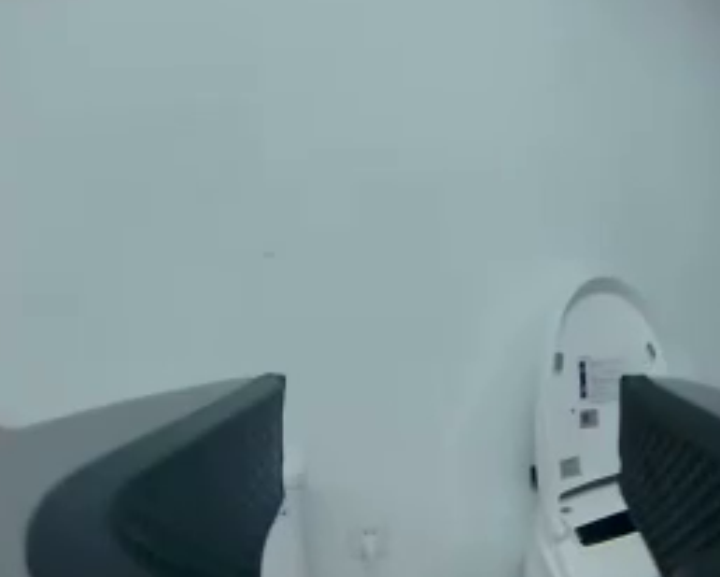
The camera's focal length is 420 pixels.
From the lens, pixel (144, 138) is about 77.1 cm away.
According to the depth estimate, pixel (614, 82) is 89.8 cm from the camera.
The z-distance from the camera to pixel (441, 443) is 88.4 cm.
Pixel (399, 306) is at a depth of 85.5 cm.
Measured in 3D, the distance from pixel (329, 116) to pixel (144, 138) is 36.9 cm.
